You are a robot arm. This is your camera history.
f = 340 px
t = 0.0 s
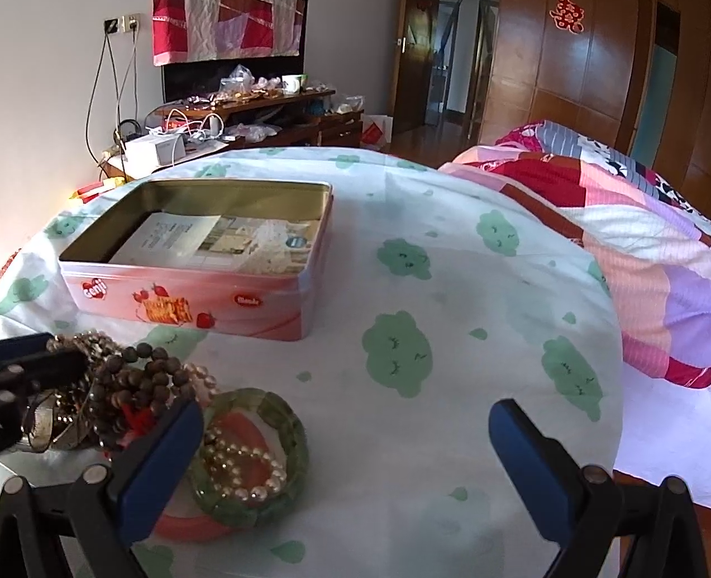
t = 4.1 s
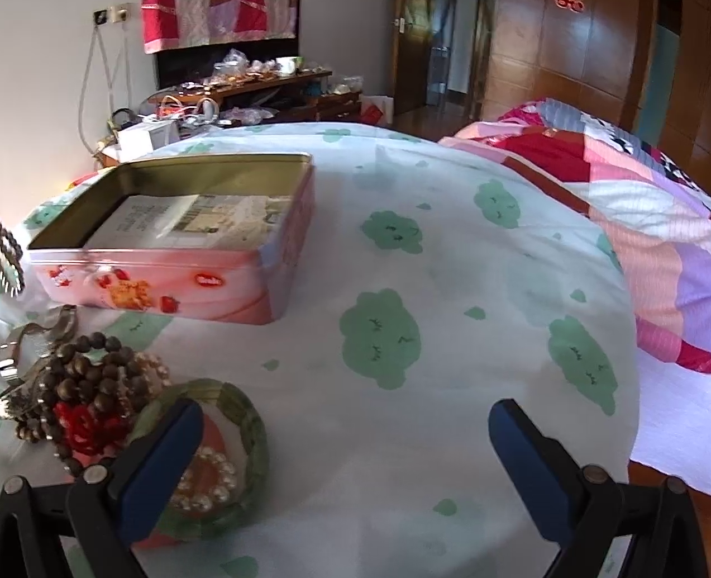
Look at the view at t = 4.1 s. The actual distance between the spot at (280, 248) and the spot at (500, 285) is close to 14.6 centimetres.
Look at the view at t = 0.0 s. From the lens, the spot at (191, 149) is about 111.6 centimetres away.
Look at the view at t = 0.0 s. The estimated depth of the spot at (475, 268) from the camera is 28.8 centimetres.
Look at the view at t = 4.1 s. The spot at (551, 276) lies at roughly 22.4 centimetres from the camera.
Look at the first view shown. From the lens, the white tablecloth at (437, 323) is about 23.0 centimetres away.
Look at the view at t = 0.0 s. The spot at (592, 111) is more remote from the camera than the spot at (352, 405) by 186.3 centimetres.
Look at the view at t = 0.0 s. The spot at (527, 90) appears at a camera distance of 229.0 centimetres.
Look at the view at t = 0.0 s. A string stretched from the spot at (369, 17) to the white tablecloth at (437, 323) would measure 293.6 centimetres.
